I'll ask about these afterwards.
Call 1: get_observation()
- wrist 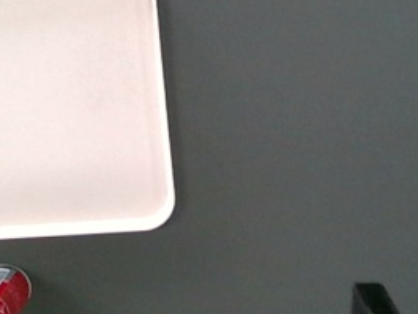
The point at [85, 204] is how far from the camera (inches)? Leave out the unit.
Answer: 24.9
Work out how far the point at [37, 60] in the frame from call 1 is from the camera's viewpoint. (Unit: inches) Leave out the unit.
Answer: 23.3
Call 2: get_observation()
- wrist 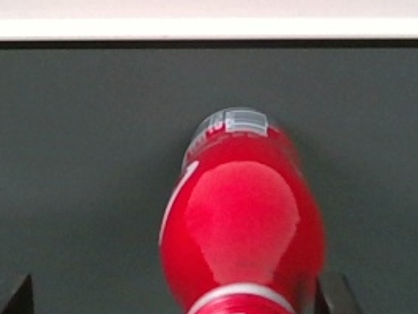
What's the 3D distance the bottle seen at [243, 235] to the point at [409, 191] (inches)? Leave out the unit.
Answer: 6.3
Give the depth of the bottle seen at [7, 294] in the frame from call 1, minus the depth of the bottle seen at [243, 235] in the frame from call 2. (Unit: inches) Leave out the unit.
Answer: 17.9
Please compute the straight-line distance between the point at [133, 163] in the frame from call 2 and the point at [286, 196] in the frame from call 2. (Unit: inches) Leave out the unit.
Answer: 5.1
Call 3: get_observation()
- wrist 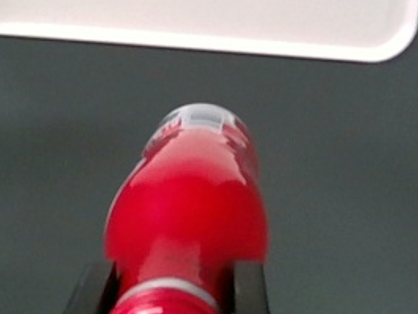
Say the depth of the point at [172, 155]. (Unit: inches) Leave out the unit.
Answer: 7.7
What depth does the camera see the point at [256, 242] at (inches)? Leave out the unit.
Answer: 7.1
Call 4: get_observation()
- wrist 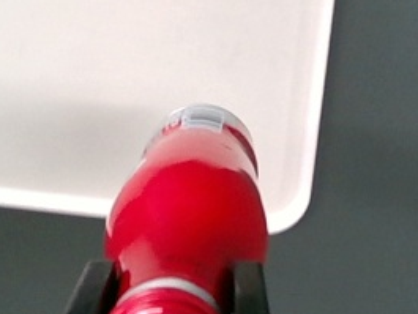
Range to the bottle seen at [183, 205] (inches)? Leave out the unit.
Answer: 6.7
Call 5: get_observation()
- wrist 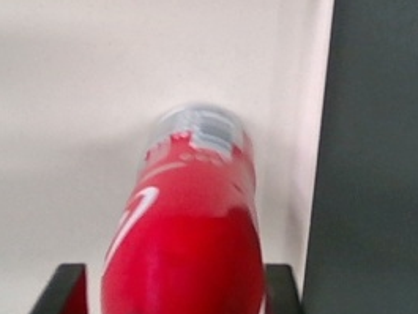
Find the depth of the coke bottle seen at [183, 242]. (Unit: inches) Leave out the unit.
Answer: 6.5
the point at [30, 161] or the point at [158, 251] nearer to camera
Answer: point at [158, 251]
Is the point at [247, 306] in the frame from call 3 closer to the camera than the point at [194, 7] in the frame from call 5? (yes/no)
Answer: Yes.
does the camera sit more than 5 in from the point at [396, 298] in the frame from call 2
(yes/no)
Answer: Yes.
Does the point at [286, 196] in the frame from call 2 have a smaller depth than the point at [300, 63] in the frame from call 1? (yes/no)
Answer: Yes.
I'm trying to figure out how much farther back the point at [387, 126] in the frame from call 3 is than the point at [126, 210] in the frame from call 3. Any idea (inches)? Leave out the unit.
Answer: 13.6
